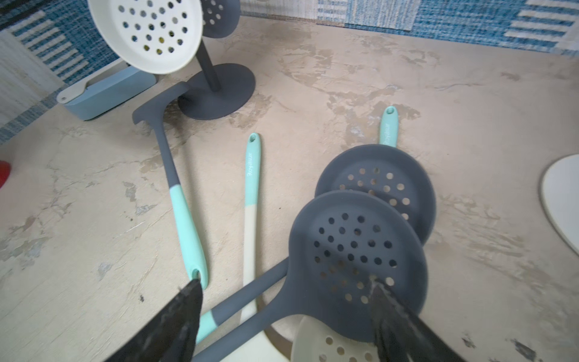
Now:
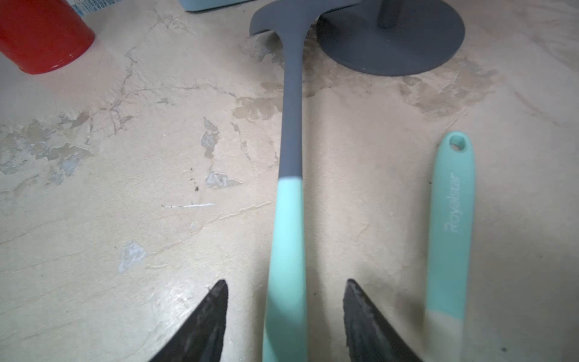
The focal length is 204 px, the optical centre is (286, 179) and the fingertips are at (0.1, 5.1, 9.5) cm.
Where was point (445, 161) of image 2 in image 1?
[247, 148]
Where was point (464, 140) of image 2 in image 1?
[255, 135]
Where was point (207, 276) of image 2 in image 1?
[151, 253]
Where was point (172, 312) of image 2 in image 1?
[137, 278]
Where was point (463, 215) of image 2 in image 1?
[253, 167]
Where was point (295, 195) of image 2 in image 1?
[179, 192]
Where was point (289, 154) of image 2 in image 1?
[170, 175]
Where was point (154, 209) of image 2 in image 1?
[108, 242]
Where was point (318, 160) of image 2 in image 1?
[195, 174]
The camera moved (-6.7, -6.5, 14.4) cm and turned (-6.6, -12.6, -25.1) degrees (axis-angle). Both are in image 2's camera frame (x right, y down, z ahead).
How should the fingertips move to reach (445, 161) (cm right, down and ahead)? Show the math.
In image 1: (247, 148)
Lens distortion: small
Corrected for the turn = (247, 148) rotated by (6.6, 12.6, 25.1) degrees = (313, 120)
Disparity in x = 313 - 445 = -132 px
Pixels from centre = 313 - 286 = 27 px
Depth = (focal length * move right - pixels from centre * move ahead) / disparity = (204 * (-6.7) - 27 * 14.4) / (-132) = (-1366.8 - 388.8) / (-132) = -1755.6 / (-132) = 13.3 cm
Right of the camera ≈ 10.5 cm
Down from the camera ≈ -1.1 cm
Offset = (right, down, depth) - fingertips = (10.5, -1.1, 13.3) - (0.1, 5.1, 9.5) = (10.4, -6.2, 3.8) cm
If I closed now, would that point be between the fingertips? no
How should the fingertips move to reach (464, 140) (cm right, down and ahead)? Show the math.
In image 1: (255, 135)
Lens distortion: small
Corrected for the turn = (255, 135) rotated by (6.6, 12.6, 25.1) degrees = (326, 111)
Disparity in x = 326 - 464 = -138 px
Pixels from centre = 326 - 286 = 40 px
Depth = (focal length * move right - pixels from centre * move ahead) / disparity = (204 * (-6.7) - 40 * 14.4) / (-138) = (-1366.8 - 576) / (-138) = -1942.8 / (-138) = 14.1 cm
Right of the camera ≈ 12.4 cm
Down from the camera ≈ -2.5 cm
Offset = (right, down, depth) - fingertips = (12.4, -2.5, 14.1) - (0.1, 5.1, 9.5) = (12.3, -7.6, 4.6) cm
If I closed now, would that point be between the fingertips? no
